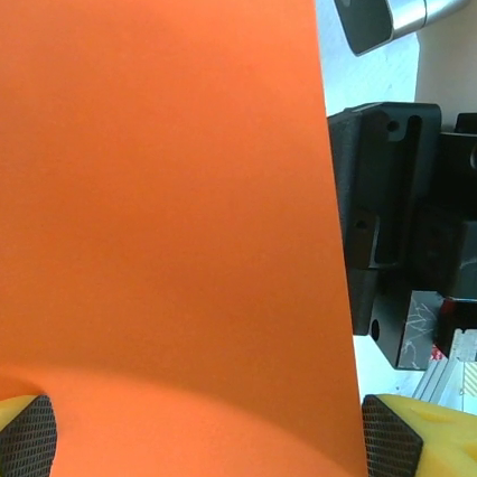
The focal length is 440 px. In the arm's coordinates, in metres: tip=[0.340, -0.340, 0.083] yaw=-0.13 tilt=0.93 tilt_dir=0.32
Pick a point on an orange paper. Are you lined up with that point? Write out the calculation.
Orange paper: at (94, 215)
Where the gripper would land if it went straight down: (205, 417)
Offset right in the image: about -0.018 m
Offset up in the image: about 0.043 m
Image right, in the arm's axes = (cos(yaw), sin(yaw)) = (cos(-0.13), sin(-0.13)) = (0.992, -0.130)
Image up, in the arm's axes = (-sin(yaw), cos(yaw)) = (0.130, 0.992)
Move = offset right * image right + offset up * image up = -0.018 * (0.992, -0.130) + 0.043 * (0.130, 0.992) = (-0.012, 0.045) m
Goal = tip + move = (0.340, -0.340) + (-0.012, 0.045) = (0.328, -0.295) m
Distance to move = sqrt((-0.012)^2 + 0.045^2) = 0.047 m
Lined up (within 0.02 m)? 0.047 >= 0.02, so no
